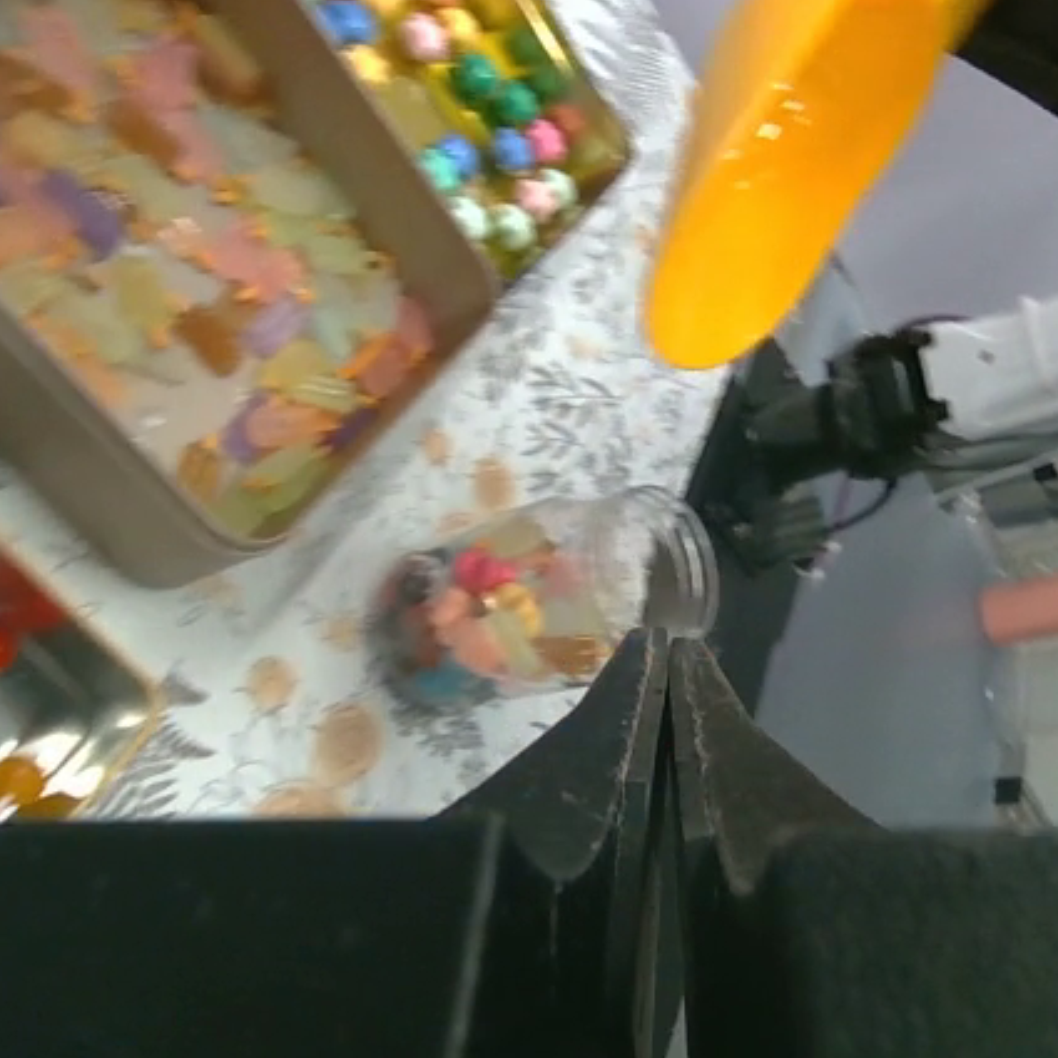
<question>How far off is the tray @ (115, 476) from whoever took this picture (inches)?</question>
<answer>approximately 11 inches</answer>
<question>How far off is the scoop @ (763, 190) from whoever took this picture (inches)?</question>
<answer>approximately 9 inches</answer>
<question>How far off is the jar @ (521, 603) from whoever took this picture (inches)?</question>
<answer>approximately 14 inches</answer>
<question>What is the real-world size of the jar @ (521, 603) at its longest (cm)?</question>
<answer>approximately 14 centimetres</answer>
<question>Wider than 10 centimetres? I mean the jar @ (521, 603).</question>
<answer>no</answer>
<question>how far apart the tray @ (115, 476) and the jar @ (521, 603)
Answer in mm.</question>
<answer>approximately 139 millimetres</answer>
